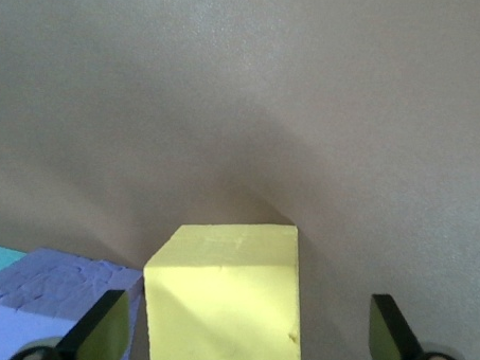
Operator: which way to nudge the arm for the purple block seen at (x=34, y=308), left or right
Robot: Left
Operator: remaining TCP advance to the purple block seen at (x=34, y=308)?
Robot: 0.9 centimetres
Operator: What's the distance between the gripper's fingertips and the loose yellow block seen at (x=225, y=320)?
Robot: 1.0 centimetres
